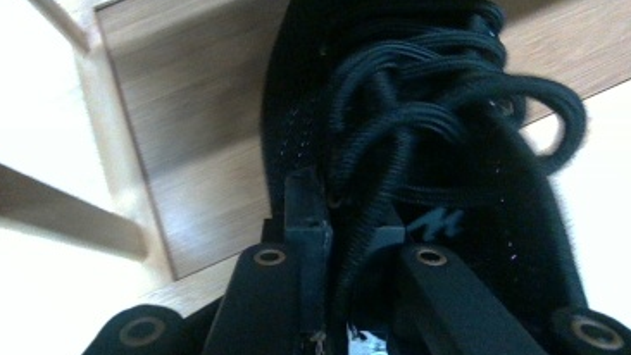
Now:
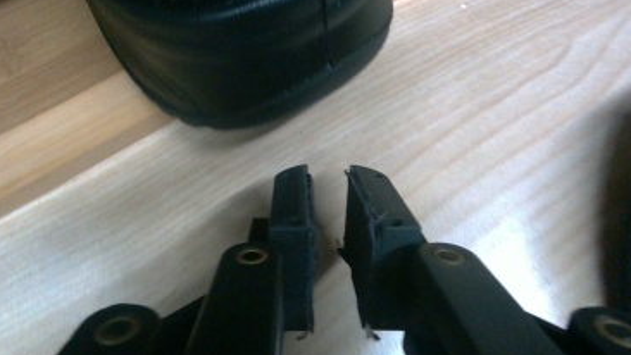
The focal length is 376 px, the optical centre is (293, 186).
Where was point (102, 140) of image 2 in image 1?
hidden
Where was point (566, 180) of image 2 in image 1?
out of view
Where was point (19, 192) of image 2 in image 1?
hidden
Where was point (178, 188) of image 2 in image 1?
hidden
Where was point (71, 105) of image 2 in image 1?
hidden
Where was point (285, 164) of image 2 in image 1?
hidden
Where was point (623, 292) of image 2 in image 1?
out of view
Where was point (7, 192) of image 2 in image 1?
hidden
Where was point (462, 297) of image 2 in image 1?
on the gripper
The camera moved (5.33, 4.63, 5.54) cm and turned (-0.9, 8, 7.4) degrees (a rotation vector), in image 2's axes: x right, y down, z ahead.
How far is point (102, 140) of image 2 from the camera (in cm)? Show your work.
In image 1: hidden, so can't triangulate
Depth: about 12.4 cm
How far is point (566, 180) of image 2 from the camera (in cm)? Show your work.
In image 1: out of view, so can't triangulate
Depth: about 12.4 cm
